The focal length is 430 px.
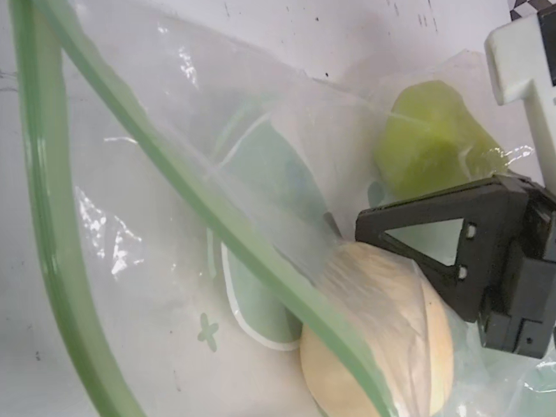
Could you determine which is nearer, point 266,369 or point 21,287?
point 21,287

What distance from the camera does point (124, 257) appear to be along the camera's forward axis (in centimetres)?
16.9

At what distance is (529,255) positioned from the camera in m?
0.182

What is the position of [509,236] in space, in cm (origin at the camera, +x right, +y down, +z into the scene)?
(11.4, 1.3, 20.1)

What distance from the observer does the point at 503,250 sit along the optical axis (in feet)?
0.664

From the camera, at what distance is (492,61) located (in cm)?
19.4

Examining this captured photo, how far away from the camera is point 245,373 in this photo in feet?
0.638

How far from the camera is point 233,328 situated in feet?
0.640

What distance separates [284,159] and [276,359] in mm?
102

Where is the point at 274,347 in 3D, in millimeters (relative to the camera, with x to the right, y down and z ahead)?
(-1, 66, 209)

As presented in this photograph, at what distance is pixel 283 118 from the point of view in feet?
0.822

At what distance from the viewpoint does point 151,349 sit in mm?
168

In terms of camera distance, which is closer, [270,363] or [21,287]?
[21,287]

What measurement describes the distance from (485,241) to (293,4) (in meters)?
0.182

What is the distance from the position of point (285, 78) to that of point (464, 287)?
15.0cm

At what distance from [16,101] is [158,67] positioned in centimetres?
6.1

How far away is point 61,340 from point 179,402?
0.167ft

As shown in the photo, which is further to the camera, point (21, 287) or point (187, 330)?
point (187, 330)

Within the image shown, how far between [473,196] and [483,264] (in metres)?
0.033

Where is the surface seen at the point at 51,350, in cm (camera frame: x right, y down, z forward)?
(-7.5, 4.6, 14.7)

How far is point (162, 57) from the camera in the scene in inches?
8.07
